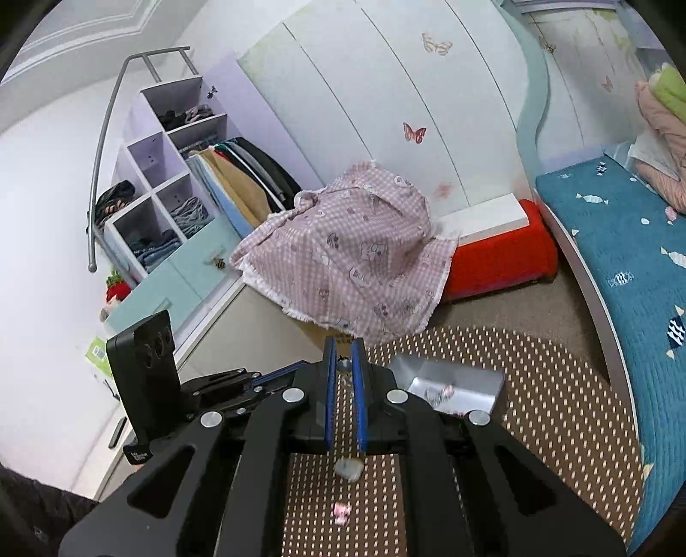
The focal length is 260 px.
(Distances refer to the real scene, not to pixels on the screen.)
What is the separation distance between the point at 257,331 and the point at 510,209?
130.1 cm

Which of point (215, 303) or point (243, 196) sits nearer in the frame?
point (215, 303)

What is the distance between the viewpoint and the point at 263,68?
3.702ft

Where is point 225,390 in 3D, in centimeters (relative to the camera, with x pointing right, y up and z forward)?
(-10.6, -10.1, 20.8)

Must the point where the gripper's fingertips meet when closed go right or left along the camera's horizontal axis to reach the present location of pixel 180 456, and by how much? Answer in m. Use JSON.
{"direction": "left", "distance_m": 0.044}

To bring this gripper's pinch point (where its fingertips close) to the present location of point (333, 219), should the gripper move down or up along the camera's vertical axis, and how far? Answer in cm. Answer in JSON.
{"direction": "up", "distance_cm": 24.7}

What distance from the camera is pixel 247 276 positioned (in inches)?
42.91

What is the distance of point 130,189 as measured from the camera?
813 mm

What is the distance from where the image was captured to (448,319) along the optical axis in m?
1.307

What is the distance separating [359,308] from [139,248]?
3.031 feet

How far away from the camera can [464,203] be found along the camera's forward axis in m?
1.320

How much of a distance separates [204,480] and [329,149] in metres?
1.547

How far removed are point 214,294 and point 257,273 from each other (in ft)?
0.701

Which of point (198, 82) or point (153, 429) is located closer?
point (153, 429)

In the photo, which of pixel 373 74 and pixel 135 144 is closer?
pixel 135 144

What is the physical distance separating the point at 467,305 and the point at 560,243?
1.976ft

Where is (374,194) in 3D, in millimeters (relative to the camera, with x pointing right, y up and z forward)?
(140, 366, 1102)

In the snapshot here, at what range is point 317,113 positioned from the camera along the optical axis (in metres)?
1.253

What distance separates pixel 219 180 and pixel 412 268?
3.347ft

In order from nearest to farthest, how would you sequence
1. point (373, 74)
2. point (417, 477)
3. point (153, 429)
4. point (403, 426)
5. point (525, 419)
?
point (417, 477)
point (403, 426)
point (153, 429)
point (525, 419)
point (373, 74)

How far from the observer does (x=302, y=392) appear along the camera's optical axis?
8.0cm

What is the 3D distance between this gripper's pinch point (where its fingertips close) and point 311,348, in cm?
123.1

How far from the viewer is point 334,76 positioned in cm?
109.1

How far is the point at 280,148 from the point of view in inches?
54.35

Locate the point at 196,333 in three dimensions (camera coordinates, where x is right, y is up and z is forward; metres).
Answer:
(-0.558, -0.207, 0.885)

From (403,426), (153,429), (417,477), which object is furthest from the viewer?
(153,429)

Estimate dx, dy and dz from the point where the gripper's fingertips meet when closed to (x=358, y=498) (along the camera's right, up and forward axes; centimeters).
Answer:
(1.8, -22.7, 10.7)
